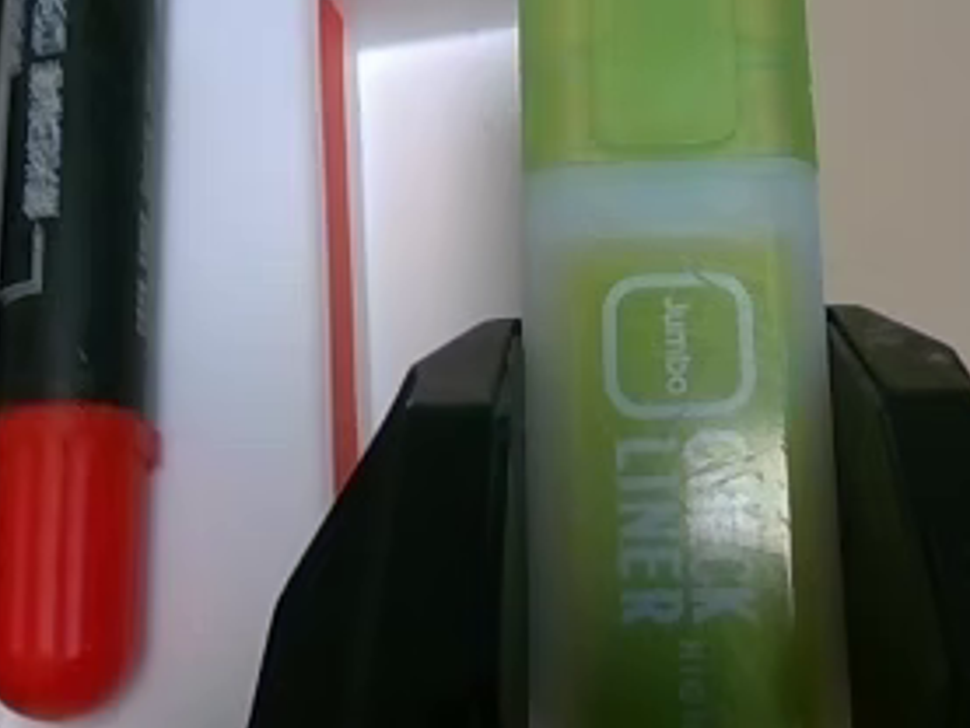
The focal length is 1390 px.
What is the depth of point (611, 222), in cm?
10.6
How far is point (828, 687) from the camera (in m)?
0.099
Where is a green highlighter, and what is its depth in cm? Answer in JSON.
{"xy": [688, 677], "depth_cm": 9.7}
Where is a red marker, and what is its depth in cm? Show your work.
Location: (71, 446)
Edge pixels: (1, 240), (152, 242)
Apparent size = sqrt((152 - 1)^2 + (242 - 240)^2) = 151 px
Real size ≈ 1.7 cm
Depth = focal length * real size / apparent size = 1390 * 1.7 / 151 = 15.6 cm
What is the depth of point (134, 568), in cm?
15.4
